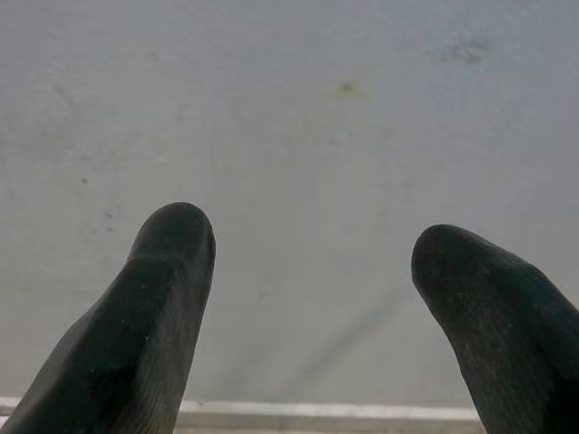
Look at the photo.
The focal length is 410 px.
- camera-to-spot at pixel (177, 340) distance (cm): 7.2
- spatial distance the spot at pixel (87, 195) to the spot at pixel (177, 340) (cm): 30.5
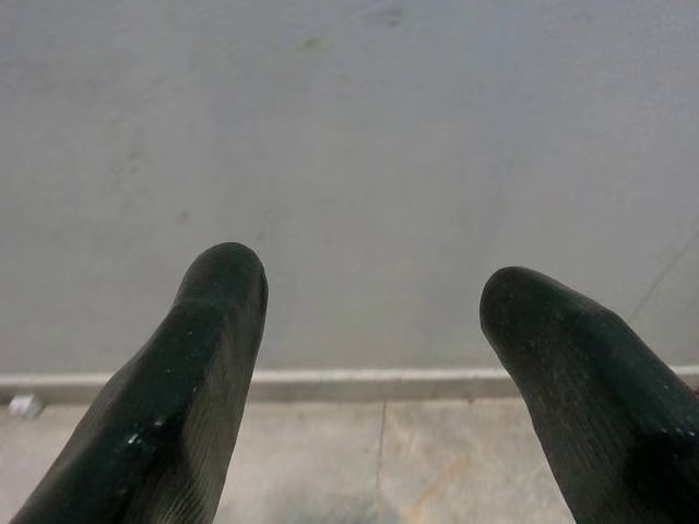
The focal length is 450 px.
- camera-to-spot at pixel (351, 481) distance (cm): 76.4
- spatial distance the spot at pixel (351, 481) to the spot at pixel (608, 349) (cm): 79.0
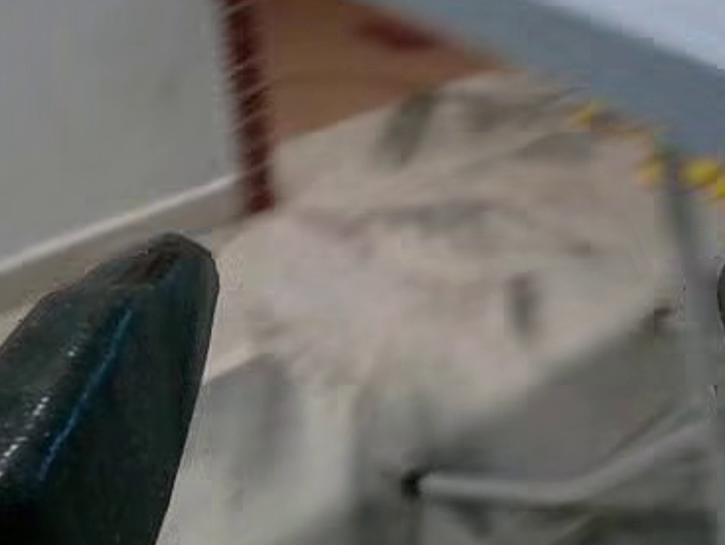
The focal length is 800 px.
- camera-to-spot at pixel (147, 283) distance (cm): 8.1
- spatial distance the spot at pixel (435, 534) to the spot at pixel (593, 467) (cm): 21.6
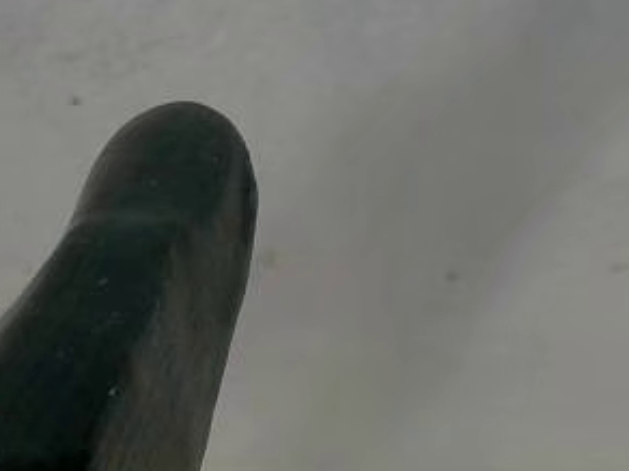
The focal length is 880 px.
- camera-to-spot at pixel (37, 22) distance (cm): 32.6
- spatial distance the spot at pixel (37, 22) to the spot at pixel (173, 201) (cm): 27.0
